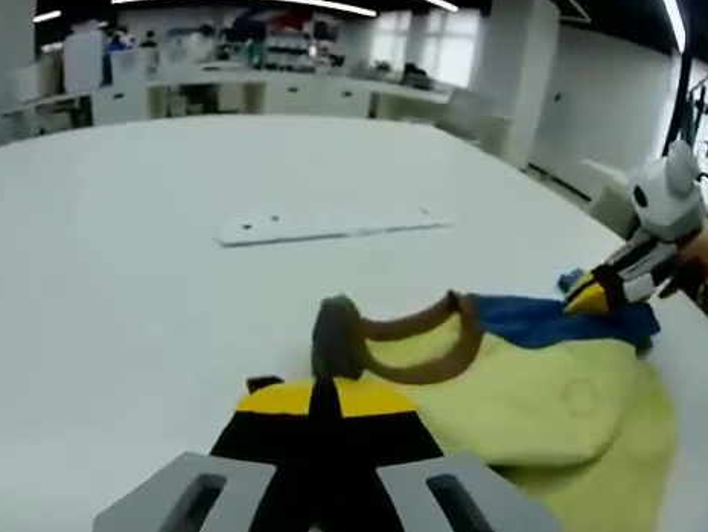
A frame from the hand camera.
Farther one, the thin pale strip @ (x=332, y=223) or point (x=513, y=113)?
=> Point (x=513, y=113).
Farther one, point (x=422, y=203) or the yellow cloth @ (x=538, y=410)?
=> Point (x=422, y=203).
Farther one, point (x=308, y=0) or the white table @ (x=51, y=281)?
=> Point (x=308, y=0).
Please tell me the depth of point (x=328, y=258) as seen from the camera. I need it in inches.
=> 11.5 inches.
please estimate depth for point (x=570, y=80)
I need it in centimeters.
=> 341.7 centimeters.
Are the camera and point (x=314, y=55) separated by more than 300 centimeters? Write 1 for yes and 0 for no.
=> 1
